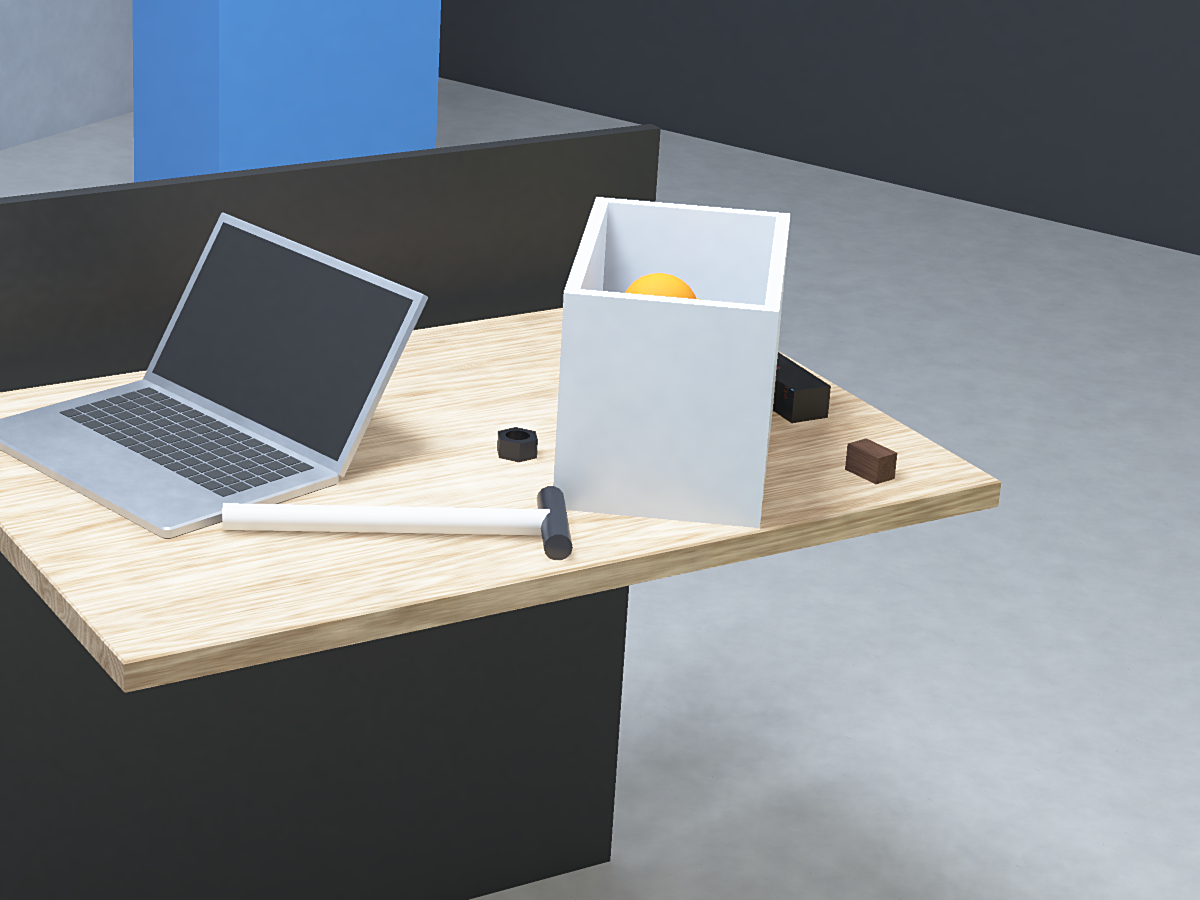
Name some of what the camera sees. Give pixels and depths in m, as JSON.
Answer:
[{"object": "block", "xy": [871, 461], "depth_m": 2.677}, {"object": "nut", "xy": [517, 444], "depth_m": 2.672}]

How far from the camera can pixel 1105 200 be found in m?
6.180

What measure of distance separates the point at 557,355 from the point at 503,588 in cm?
58.3

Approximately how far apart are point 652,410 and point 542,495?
0.436 ft

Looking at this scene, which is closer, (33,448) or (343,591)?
(343,591)

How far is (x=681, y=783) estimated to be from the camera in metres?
3.763

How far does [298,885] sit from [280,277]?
91.8 cm

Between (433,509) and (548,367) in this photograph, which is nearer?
(433,509)

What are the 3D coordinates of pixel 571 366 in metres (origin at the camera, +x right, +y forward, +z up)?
(-0.027, 2.522, 0.078)

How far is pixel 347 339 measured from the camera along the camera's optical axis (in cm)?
264.4

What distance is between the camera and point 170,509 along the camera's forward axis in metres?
2.500

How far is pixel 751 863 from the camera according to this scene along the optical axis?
357.8 cm

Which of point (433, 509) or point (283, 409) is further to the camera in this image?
point (283, 409)

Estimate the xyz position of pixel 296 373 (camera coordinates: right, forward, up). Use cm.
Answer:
(-30.1, 267.0, 7.6)

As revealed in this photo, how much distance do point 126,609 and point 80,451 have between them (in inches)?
12.78

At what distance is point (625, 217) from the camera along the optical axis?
2.761m

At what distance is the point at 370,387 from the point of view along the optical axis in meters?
2.607

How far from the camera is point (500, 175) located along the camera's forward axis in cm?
307.9
